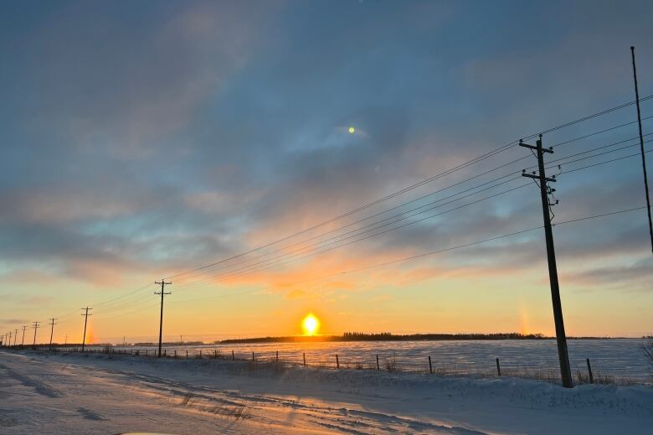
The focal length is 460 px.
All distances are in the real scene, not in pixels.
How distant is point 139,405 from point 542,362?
1600 inches

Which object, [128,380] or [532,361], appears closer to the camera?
[128,380]

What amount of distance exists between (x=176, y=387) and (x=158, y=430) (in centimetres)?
1712

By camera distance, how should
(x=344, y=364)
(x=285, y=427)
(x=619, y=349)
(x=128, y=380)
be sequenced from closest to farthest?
1. (x=285, y=427)
2. (x=128, y=380)
3. (x=344, y=364)
4. (x=619, y=349)

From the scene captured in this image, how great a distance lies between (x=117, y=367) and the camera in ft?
175

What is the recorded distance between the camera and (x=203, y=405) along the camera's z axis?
1961 centimetres

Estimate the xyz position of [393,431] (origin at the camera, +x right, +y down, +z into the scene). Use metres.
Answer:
(2.08, 6.67, 14.33)

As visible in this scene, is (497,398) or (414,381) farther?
(414,381)

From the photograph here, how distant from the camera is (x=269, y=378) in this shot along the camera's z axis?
3709 centimetres

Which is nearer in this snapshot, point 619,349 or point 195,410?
point 195,410

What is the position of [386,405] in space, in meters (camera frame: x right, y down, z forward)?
(2.75, 8.63, 21.08)

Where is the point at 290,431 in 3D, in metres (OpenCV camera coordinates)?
(-1.09, 6.39, 13.72)

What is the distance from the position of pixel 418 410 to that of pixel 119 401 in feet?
41.9

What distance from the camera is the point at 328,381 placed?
32.0 metres

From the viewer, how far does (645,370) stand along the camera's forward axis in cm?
3819

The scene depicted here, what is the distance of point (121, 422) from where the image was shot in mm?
13523

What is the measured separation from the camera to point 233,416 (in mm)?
16312

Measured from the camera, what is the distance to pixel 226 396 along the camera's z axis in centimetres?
2372

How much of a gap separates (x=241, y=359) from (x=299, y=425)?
4454 cm

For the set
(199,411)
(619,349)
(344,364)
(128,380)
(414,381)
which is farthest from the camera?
(619,349)

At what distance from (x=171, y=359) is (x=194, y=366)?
1082 centimetres

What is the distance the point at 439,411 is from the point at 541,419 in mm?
3989

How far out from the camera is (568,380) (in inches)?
862
